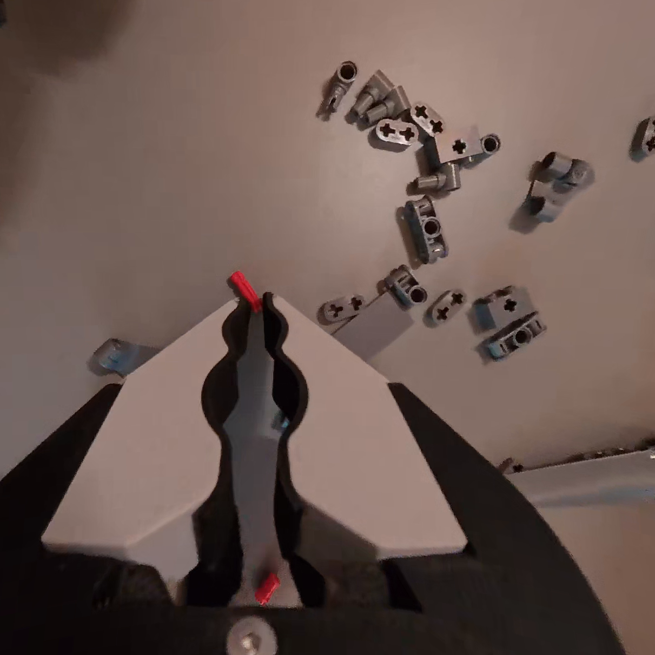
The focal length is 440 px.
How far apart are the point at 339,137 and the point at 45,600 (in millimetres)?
157

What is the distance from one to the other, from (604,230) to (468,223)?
0.055 m

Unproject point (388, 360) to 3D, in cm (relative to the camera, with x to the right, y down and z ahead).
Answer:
(2.0, 1.3, 16.8)

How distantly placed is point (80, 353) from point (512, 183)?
0.557ft

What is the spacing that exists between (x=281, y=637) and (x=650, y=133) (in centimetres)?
21.3

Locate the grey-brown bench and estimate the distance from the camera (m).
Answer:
(130, 160), 0.142 m

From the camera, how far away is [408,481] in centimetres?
7.6

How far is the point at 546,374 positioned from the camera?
0.606 feet

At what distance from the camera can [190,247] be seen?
14.8 centimetres

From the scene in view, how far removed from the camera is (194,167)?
14.8 cm

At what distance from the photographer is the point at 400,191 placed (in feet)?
0.550

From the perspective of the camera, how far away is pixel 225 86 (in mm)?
150

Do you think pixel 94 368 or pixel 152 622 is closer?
pixel 152 622

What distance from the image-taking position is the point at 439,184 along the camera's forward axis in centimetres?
16.5

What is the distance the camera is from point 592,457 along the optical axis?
0.186 meters

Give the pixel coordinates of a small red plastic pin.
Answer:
(244,288)

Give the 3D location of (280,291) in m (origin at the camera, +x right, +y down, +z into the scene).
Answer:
(-0.019, -0.013, 0.157)
